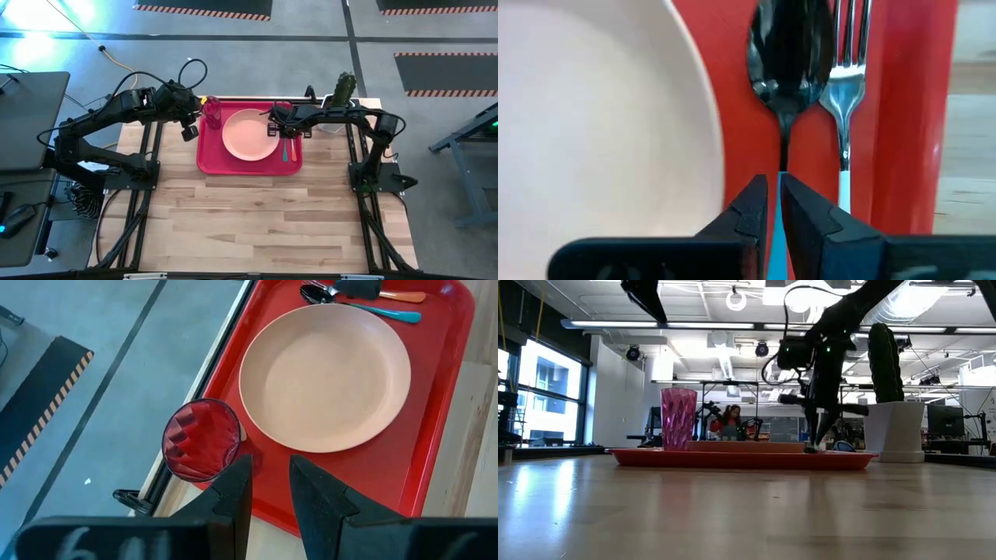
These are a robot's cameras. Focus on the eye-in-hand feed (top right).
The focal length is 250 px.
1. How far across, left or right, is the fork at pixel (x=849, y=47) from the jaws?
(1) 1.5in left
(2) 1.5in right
2
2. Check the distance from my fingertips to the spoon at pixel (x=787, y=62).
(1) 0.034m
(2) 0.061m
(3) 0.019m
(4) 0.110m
2
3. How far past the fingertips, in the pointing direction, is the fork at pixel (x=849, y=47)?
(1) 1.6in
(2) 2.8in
1
